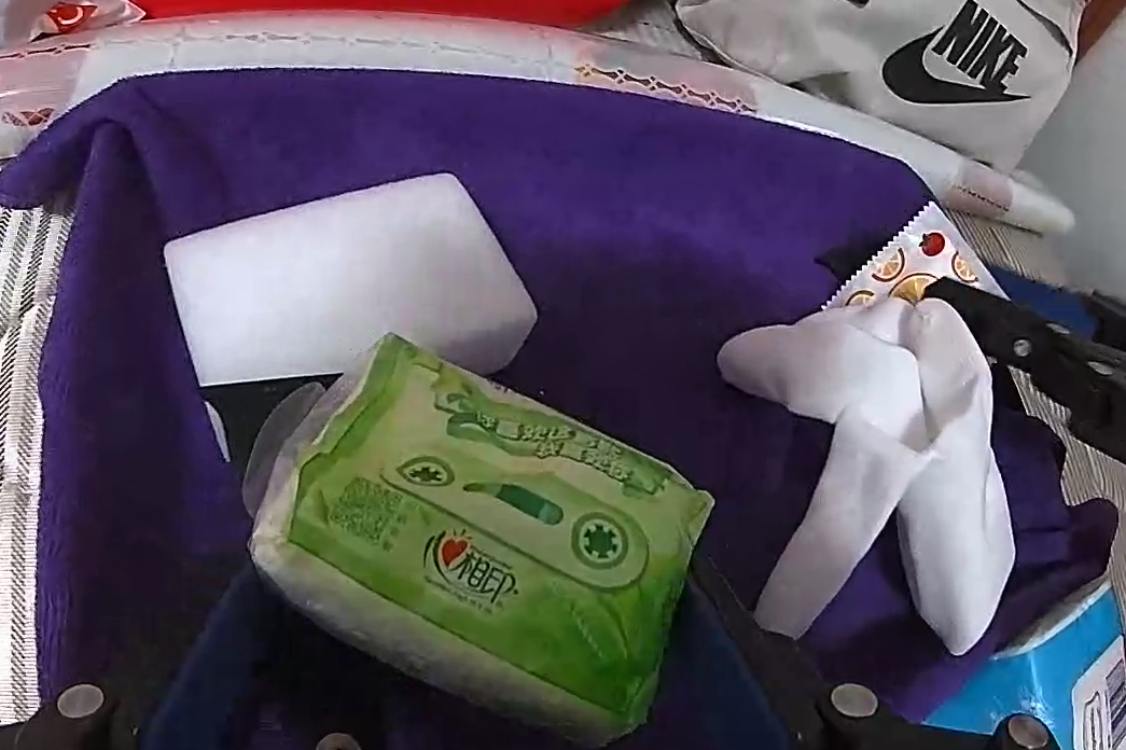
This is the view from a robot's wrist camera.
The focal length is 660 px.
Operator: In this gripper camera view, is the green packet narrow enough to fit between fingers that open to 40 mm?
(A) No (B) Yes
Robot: A
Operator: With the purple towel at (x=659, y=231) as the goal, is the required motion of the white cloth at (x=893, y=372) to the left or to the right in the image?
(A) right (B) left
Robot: B
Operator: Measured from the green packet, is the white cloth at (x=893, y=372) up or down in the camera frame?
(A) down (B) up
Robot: B
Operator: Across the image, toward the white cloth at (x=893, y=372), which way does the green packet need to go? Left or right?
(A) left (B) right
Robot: B
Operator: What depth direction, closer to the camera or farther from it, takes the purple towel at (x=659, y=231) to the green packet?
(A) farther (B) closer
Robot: B
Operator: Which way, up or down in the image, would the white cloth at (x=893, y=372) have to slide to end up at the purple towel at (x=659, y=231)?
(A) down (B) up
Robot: B
